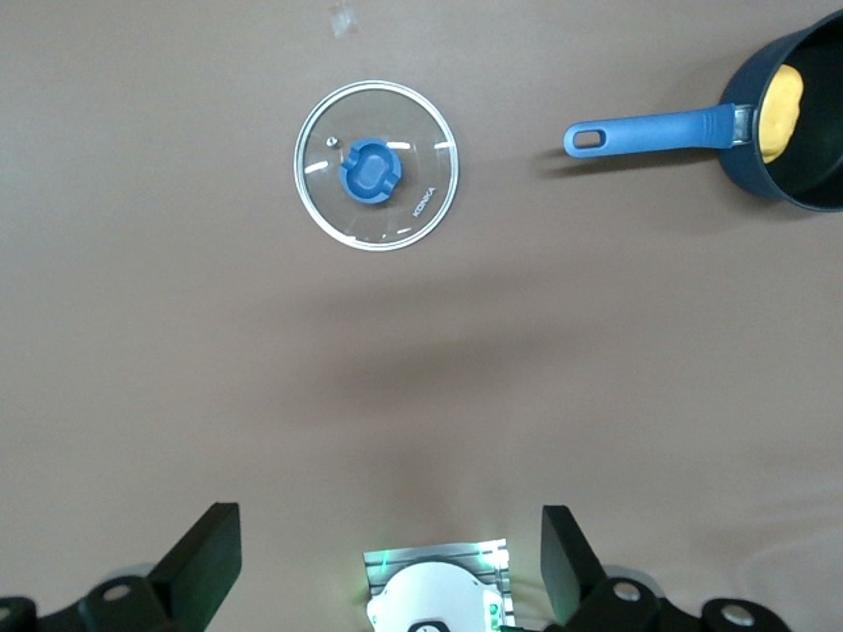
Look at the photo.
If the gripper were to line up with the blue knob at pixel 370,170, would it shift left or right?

Left.

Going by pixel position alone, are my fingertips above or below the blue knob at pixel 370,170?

The fingertips appear below the blue knob at pixel 370,170 in the image.

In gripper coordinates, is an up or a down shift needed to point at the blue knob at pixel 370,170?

The gripper should go up.

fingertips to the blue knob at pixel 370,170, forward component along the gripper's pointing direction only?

349 millimeters along the approach axis.

